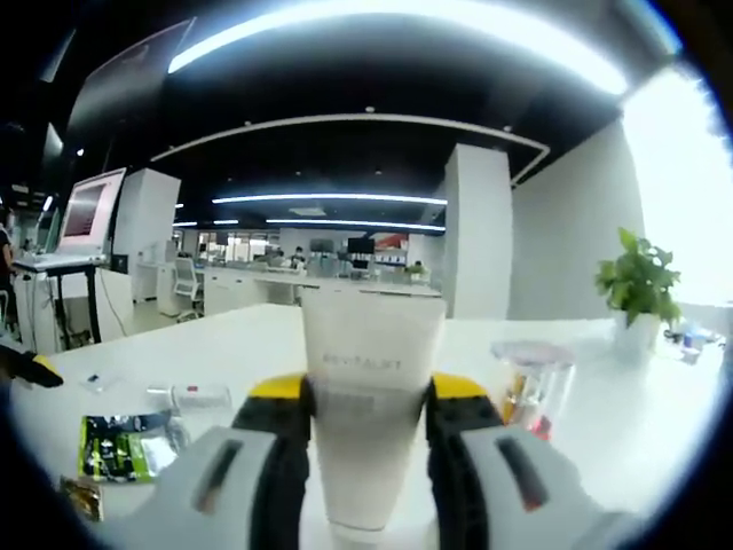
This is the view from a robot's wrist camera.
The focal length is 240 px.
I need to know if the point at [225, 103] is closer than 1 meter to the camera. Write 1 for yes and 0 for no.
0

I need to know if the point at [402, 319] is closer than 0.2 meters to the camera. Write 1 for yes and 0 for no.
1

I need to know if the point at [357, 431] is closer than 0.05 meters to the camera. Write 1 for yes and 0 for no.
0

I need to know if the point at [378, 131] is closer than 4 meters to the camera. Write 1 for yes and 0 for no.
1

